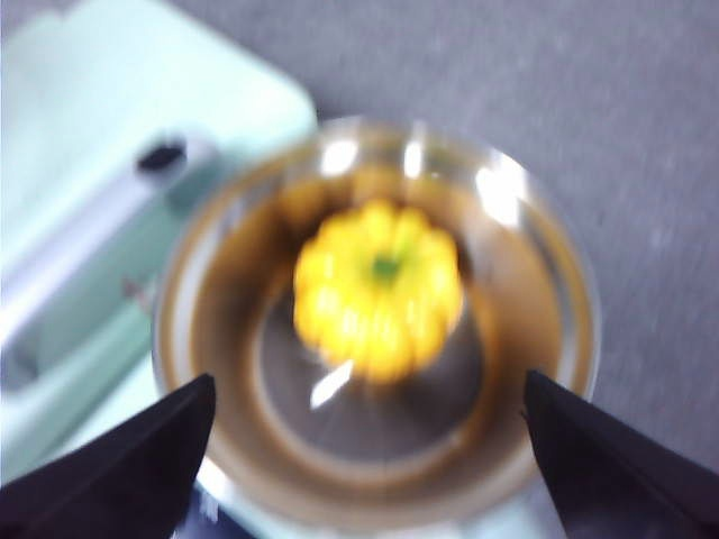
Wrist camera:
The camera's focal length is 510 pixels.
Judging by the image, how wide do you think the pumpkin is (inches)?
3.1
